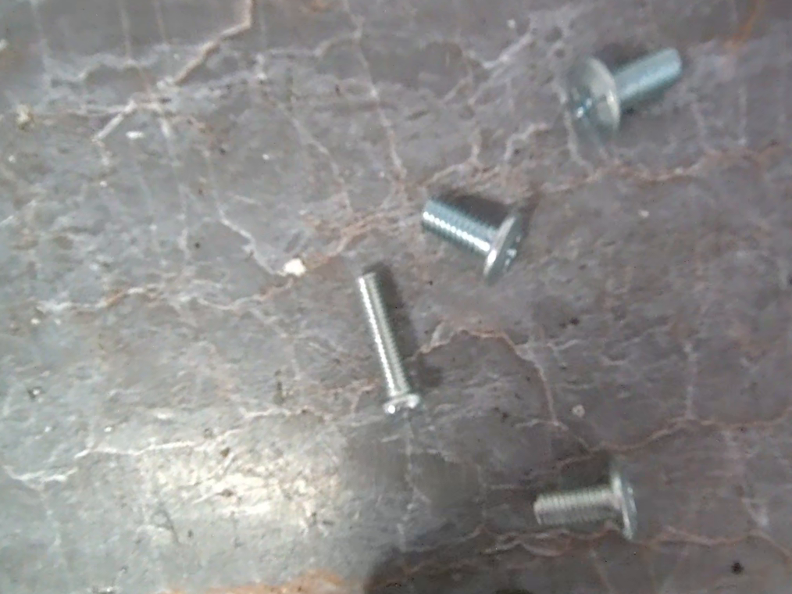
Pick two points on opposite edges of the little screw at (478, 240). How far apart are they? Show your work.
True span: about 1.3 cm
Edge pixels: (435, 234), (518, 247)
Span in pixels = sqrt((518 - 435)^2 + (247 - 234)^2) = 84 px
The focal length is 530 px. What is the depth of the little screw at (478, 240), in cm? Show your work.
Depth = focal length * true span / span in pixels = 530 * 1.3 / 84 = 8.2 cm
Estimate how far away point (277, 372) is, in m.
0.09
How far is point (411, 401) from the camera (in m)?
0.09
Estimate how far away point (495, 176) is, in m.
0.09
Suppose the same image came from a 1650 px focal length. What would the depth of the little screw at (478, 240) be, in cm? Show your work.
Depth = focal length * true span / span in pixels = 1650 * 1.3 / 84 = 25.5 cm
